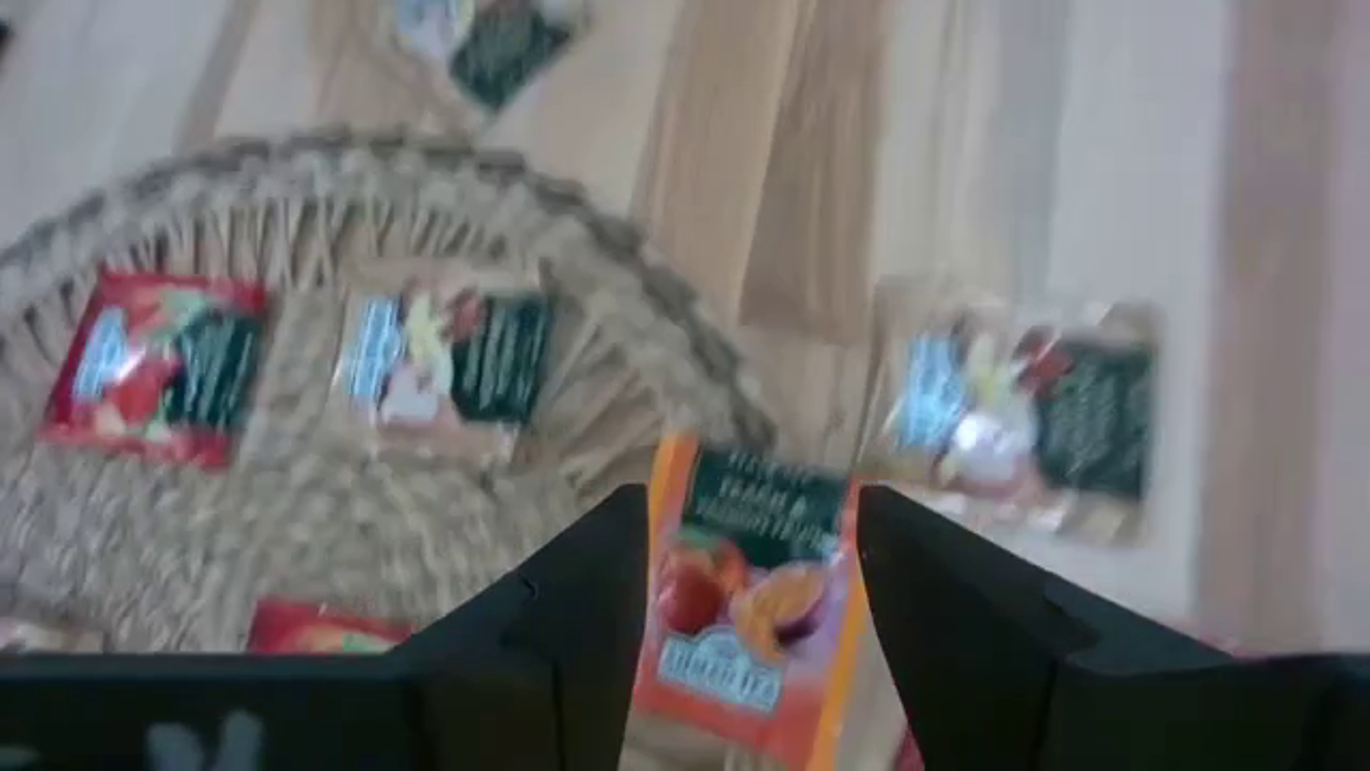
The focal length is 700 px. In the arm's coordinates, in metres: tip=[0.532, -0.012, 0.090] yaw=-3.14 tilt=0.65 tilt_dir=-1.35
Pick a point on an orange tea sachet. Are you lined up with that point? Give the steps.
Orange tea sachet: pixel (743, 594)
Going straight down, the gripper lands at: (775, 540)
Gap right in the picture ≈ -0.009 m
Gap up in the picture ≈ -0.014 m
Picture right, in the arm's axes = (cos(yaw), sin(yaw)) = (cos(-3.14), sin(-3.14)) = (-1.000, -0.002)
Picture up, in the arm's axes = (-sin(yaw), cos(yaw)) = (0.002, -1.000)
Move = gap right × picture right + gap up × picture up = -0.009 × (-1.000, -0.002) + (-0.014) × (0.002, -1.000) = (0.009, 0.014) m
Goal = tip + move = (0.532, -0.012) + (0.009, 0.014) = (0.541, 0.002) m
Distance to move = √(0.009² + 0.014²) = 0.017 m
Lined up (within 0.02 m)? 0.017 < 0.02, so yes
